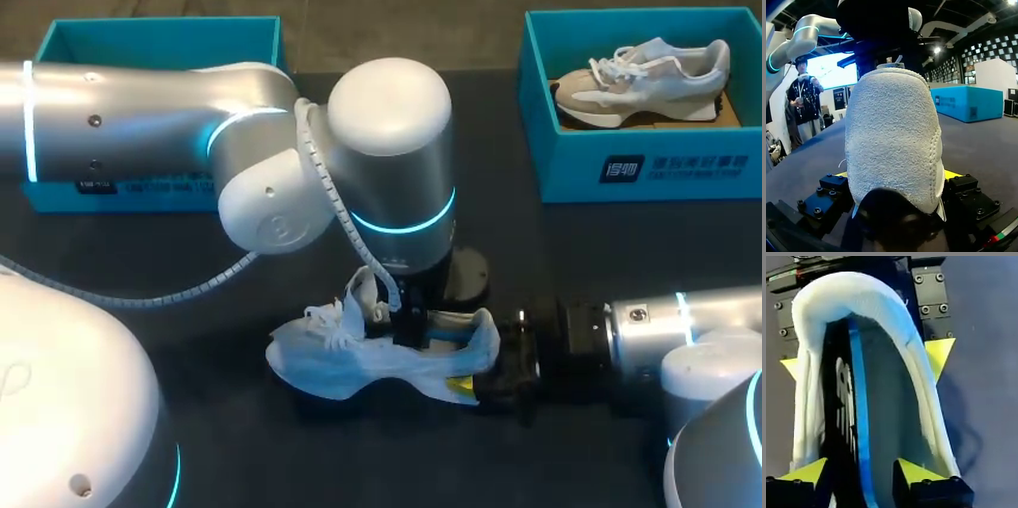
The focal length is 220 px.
**distance the spot at (773, 319) and the spot at (932, 282)
1) 154 millimetres 2) 51 millimetres 3) 107 millimetres 4) 74 millimetres**
1)

**distance the spot at (778, 370) and the spot at (1017, 275)
1) 552 millimetres 2) 274 millimetres 3) 136 millimetres**
2)

**distance the spot at (910, 346) and the spot at (795, 318)
1) 97 millimetres 2) 49 millimetres 3) 195 millimetres**
2)

**How far back from the lens is the spot at (977, 407)?
1) 189 millimetres 2) 103 millimetres 3) 347 millimetres**
1)

**what is distance of the spot at (932, 282) to the camera
1) 366 millimetres 2) 179 millimetres 3) 125 millimetres 4) 256 millimetres**
3)

**Depth to the spot at (910, 346), please.
1) 44 millimetres 2) 400 millimetres 3) 92 millimetres 4) 192 millimetres**
3)

**For this image, determine the depth of the spot at (773, 319).
1) 186 millimetres 2) 117 millimetres**
1)

**From where this photo was taken, how far away is the spot at (1017, 275)?
1) 198 millimetres 2) 468 millimetres 3) 719 millimetres 4) 305 millimetres**
1)

